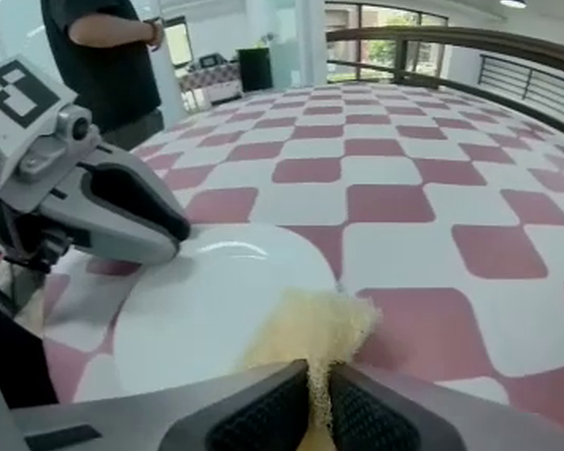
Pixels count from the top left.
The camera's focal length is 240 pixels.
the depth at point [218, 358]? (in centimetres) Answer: 13 cm.
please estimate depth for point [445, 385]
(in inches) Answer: 4 in.
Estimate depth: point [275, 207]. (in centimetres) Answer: 24 cm.
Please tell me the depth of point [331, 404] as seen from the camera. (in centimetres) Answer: 9 cm.
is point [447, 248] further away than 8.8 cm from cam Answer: Yes.
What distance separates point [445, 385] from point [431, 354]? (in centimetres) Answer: 2 cm.
